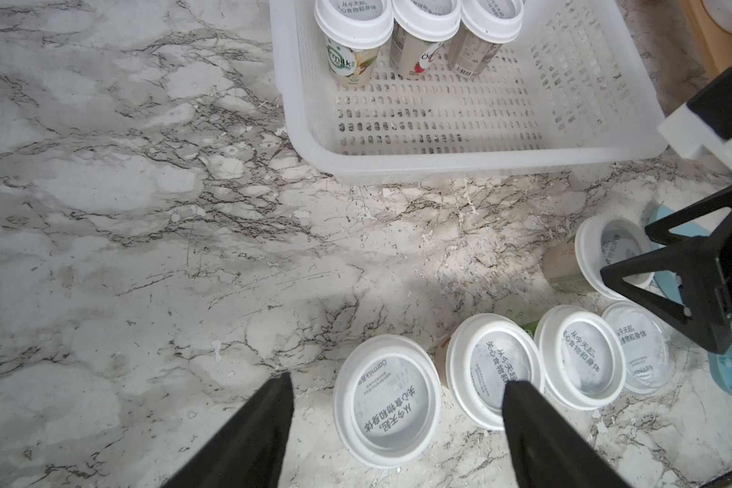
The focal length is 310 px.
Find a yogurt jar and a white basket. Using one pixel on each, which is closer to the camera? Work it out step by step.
Yogurt jar: at (351, 4), depth ≈ 27.6 cm
White basket: at (560, 104), depth ≈ 35.7 cm
Compare the depths: 27.6 < 35.7
Closer to the camera: yogurt jar
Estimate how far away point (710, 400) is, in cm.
32.9
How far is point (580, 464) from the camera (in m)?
0.062
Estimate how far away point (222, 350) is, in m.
0.243
